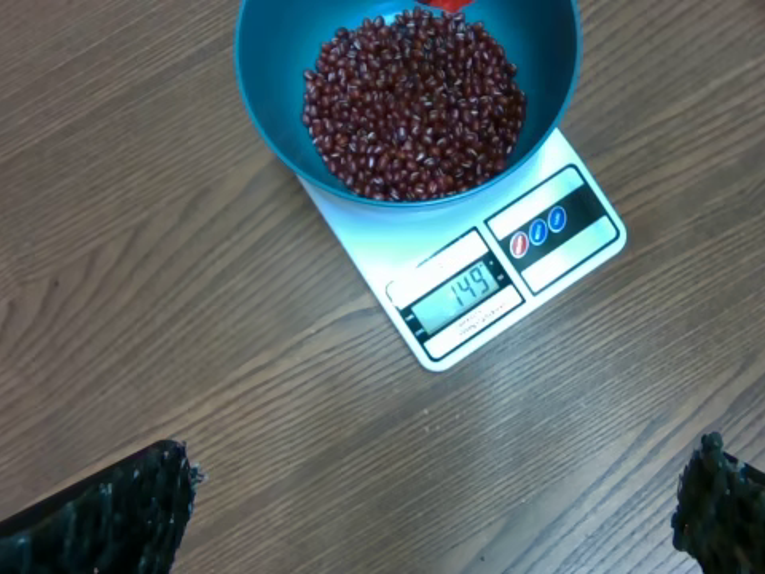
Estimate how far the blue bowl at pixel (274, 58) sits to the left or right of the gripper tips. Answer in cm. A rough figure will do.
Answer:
left 9 cm
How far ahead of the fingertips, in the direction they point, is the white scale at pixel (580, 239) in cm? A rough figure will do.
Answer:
about 23 cm
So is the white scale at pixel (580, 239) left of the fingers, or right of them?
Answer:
right
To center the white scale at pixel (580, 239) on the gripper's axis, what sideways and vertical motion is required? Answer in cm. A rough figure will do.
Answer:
right 8 cm, down 4 cm
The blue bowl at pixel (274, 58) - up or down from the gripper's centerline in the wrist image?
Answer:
up
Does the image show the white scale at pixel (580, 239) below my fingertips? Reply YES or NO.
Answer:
NO
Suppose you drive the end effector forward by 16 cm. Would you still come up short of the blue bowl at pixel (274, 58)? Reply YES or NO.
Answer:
YES
